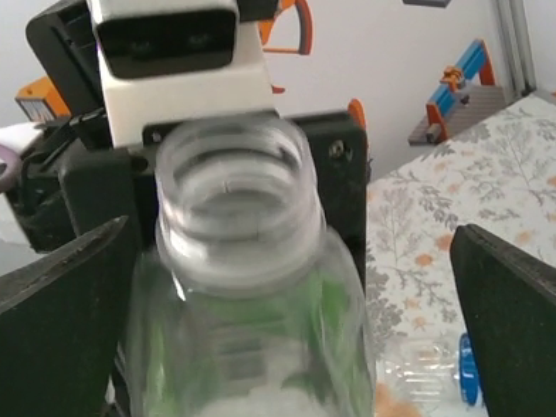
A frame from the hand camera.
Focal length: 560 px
The range from the camera to the surface at [197, 291] is 13.8 cm.
The surface at [521, 63] has a depth from the camera of 88.9 cm.
Between the surface at [118, 319] and the surface at [487, 151], the lens is nearest to the surface at [118, 319].
Ranking the surface at [535, 183] and the surface at [441, 353] by depth, the farther comes out as the surface at [535, 183].
The depth of the surface at [183, 36] is 16.6 cm.
The surface at [183, 36] and the surface at [535, 183] are 66.0 cm apart.
Going straight from the surface at [197, 291] to the surface at [118, 319] covers 2.0 cm.
